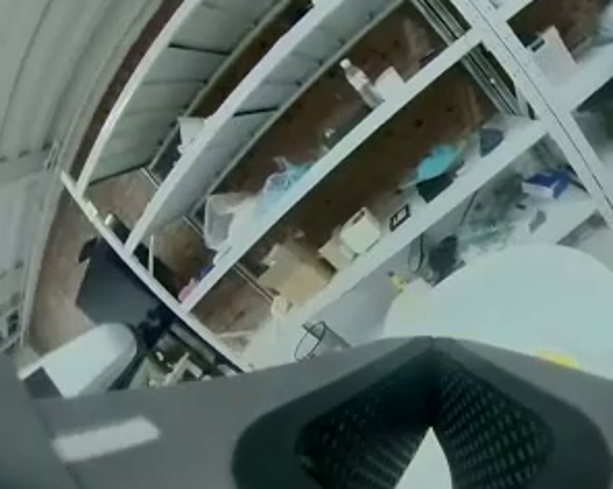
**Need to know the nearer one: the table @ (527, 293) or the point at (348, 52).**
The table @ (527, 293)

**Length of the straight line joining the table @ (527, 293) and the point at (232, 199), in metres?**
1.303 metres

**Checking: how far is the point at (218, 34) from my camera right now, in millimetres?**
1362 millimetres

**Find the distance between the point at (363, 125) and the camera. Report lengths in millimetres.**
1001 millimetres

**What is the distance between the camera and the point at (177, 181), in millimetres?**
1356 millimetres

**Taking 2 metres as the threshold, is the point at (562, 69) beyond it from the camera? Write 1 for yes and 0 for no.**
0

